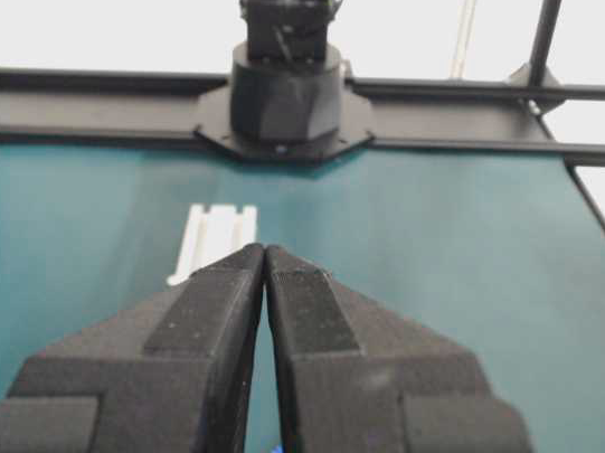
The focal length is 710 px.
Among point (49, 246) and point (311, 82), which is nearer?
point (49, 246)

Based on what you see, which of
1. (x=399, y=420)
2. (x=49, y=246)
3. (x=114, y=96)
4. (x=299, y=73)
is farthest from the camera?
(x=114, y=96)

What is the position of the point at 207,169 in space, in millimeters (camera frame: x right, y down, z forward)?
(-94, -56, 700)

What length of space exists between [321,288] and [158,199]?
0.536m

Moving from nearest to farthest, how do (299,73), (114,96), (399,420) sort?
(399,420) < (299,73) < (114,96)

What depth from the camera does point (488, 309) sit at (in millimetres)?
526

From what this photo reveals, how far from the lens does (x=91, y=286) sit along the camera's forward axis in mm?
528

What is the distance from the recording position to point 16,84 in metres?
0.862

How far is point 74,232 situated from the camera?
59.5 cm

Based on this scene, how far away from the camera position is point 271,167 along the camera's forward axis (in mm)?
708

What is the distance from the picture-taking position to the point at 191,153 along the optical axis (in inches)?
28.69

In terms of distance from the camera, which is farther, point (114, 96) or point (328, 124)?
point (114, 96)

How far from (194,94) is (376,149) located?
9.42 inches

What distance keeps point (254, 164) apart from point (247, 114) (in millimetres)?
52

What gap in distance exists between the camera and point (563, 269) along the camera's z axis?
0.572m

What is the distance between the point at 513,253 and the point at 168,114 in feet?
1.345

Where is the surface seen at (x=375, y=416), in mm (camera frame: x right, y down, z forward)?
(9, 22, 83)

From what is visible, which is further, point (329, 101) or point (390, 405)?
point (329, 101)

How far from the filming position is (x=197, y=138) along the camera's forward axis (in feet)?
2.407

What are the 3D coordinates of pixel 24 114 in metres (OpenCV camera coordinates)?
(-0.310, -0.125, 0.785)

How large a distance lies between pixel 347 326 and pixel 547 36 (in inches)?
33.74

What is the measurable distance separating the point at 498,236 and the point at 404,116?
0.848 feet

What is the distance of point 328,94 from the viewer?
0.713 meters
